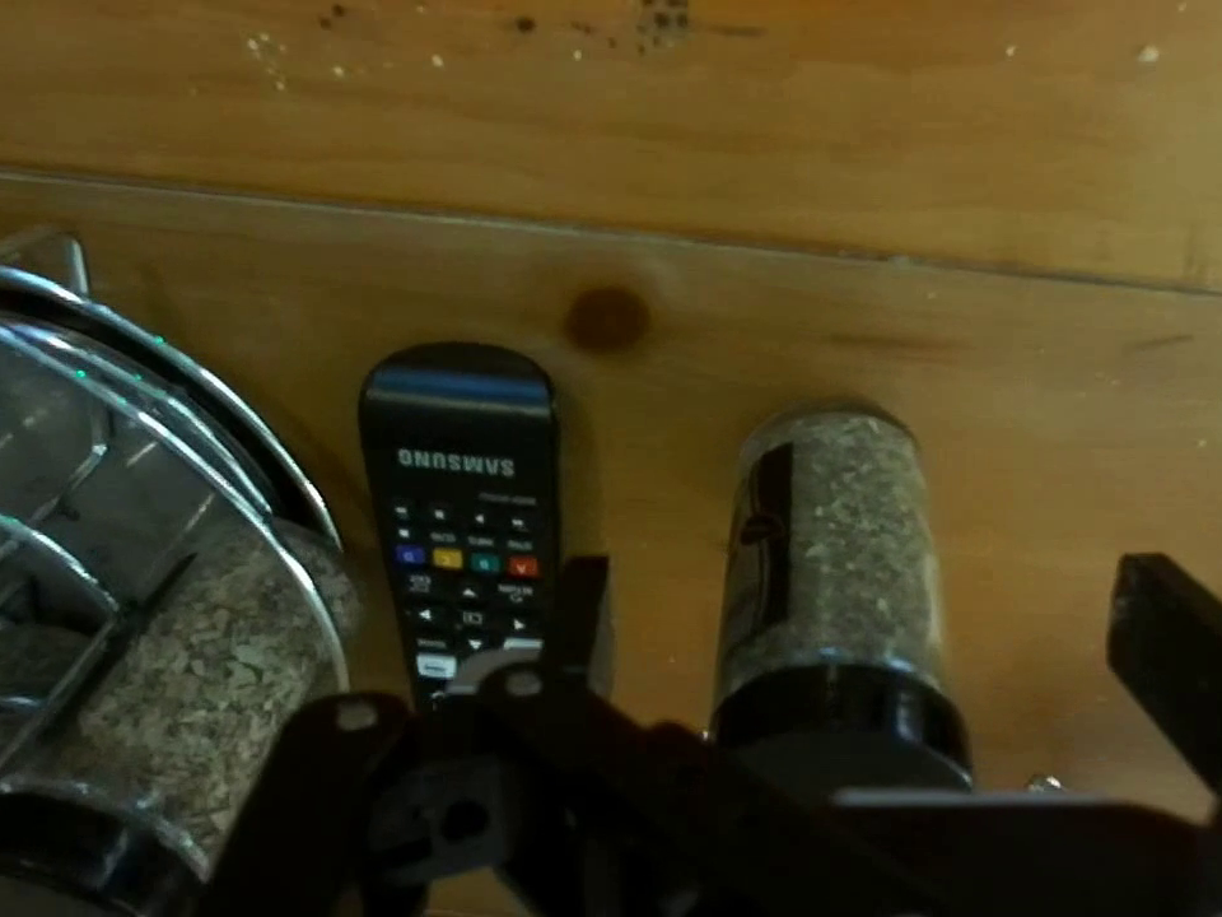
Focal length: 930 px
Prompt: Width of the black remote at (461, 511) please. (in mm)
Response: 44mm

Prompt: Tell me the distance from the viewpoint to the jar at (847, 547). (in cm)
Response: 16.6cm

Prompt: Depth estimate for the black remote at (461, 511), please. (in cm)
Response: 20.9cm

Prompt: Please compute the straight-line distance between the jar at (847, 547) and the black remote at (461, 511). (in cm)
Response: 9.0cm

